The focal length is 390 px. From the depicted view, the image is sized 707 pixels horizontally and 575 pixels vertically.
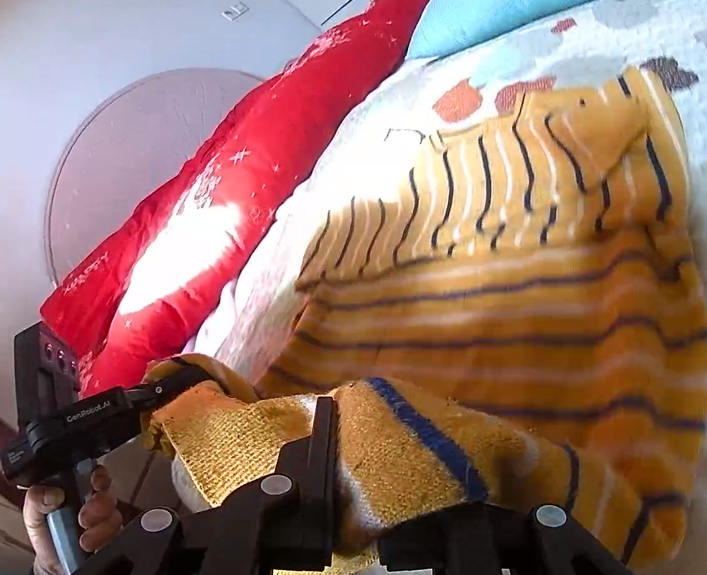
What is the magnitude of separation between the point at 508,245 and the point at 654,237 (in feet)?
0.34

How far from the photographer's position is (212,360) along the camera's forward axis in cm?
28.6

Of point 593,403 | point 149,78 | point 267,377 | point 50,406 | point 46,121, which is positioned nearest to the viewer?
point 593,403

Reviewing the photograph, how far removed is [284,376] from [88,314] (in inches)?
29.81

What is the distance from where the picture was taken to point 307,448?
0.307ft

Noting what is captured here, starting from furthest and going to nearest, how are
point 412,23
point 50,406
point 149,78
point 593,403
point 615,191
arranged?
point 149,78
point 412,23
point 50,406
point 615,191
point 593,403

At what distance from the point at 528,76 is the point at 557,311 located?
346 mm

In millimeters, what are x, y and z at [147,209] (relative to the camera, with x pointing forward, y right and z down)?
(1048, -626, -246)

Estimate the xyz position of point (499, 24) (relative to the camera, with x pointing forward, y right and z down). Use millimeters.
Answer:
(481, 232, -419)

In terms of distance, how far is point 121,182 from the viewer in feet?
4.25

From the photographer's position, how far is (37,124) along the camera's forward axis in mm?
1076

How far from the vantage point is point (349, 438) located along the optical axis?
9.6cm

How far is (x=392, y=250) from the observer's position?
346mm

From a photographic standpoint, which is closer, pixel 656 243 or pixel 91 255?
pixel 656 243

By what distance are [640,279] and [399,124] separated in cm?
49.1

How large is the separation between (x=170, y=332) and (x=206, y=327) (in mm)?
68

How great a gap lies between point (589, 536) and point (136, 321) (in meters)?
0.71

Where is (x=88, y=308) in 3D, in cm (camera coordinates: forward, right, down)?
(82.1, -67.4, 4.5)

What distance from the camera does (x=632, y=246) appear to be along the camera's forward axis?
168mm

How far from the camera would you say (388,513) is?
7.0 cm

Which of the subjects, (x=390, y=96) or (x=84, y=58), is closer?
(x=390, y=96)

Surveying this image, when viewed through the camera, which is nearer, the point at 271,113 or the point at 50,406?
the point at 50,406

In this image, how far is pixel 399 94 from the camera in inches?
24.51
